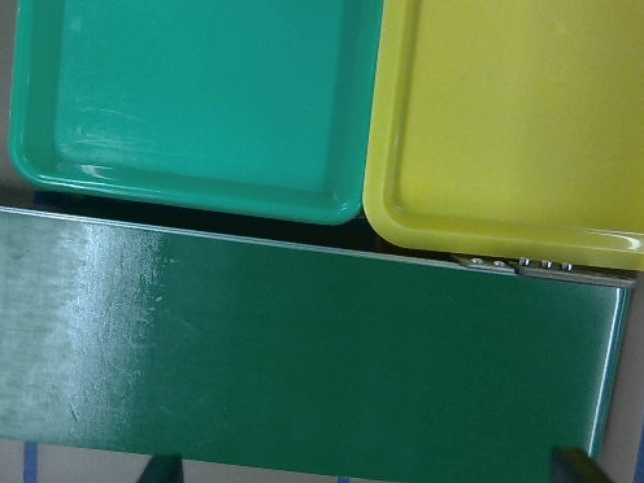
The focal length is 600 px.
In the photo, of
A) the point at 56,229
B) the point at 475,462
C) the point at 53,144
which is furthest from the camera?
the point at 53,144

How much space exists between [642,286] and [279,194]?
0.284m

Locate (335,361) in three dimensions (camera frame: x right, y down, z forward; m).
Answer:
(0.009, 0.078, 0.392)

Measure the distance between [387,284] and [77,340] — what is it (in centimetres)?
20.2

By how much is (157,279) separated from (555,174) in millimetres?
293

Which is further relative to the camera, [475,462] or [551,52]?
[551,52]

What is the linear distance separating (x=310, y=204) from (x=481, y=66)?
15.8 centimetres

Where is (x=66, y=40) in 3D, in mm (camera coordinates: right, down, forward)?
(-180, -141, 425)

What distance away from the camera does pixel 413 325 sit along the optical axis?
39.0 centimetres

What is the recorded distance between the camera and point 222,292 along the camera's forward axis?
0.384 meters

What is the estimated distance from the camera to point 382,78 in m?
0.408

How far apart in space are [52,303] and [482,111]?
1.057 ft

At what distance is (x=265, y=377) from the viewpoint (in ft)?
1.284

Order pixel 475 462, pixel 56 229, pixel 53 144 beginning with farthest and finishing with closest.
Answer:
1. pixel 53 144
2. pixel 475 462
3. pixel 56 229

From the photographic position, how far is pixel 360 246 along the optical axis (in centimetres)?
45.1

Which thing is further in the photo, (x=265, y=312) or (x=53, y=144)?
(x=53, y=144)

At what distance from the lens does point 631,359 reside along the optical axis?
469 mm

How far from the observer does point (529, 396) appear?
15.68 inches

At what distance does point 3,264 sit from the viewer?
14.86 inches

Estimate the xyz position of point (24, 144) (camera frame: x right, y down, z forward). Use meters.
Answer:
(-0.205, -0.067, 0.415)

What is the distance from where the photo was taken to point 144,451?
39.6 cm

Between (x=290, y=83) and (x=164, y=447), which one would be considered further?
(x=290, y=83)

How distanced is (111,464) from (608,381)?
1.213ft
